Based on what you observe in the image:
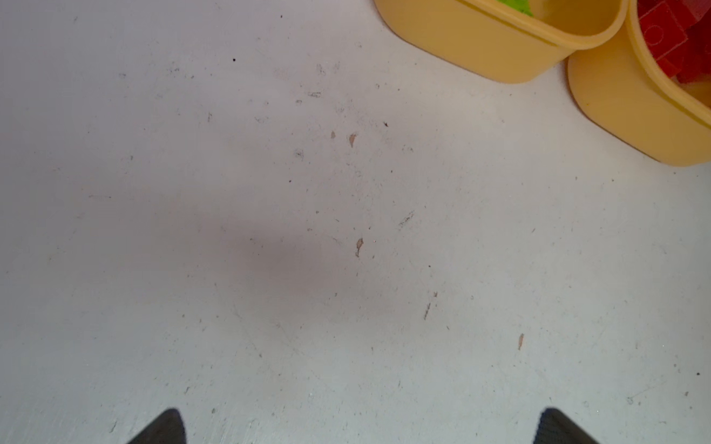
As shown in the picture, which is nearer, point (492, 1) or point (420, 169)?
point (492, 1)

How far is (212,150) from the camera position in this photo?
0.207 m

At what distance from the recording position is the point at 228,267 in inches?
7.76

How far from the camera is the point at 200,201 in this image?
20.0 centimetres

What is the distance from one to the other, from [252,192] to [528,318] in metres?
0.193

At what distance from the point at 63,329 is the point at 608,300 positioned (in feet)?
1.099

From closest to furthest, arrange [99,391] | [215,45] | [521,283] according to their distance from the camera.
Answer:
[99,391], [215,45], [521,283]

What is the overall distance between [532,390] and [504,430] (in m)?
0.031

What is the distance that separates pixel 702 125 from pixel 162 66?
34.0cm

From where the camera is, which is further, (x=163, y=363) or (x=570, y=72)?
(x=570, y=72)

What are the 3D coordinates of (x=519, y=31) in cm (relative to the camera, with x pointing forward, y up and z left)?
(20.6, 10.1, -9.3)

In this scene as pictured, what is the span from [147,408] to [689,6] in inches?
16.32

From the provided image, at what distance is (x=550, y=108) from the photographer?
279 millimetres

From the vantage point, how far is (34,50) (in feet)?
0.636

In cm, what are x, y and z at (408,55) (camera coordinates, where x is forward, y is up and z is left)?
(25.3, 10.8, -3.8)

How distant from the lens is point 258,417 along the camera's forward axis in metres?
0.188

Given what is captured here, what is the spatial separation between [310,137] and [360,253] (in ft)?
0.239

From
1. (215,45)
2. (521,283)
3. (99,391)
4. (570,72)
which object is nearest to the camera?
(99,391)

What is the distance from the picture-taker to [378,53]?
24.7 centimetres

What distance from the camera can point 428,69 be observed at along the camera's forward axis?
0.839 feet

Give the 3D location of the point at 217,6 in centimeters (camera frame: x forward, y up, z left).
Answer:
(22.4, 12.3, 8.4)

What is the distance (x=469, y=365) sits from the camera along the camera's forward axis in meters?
0.223
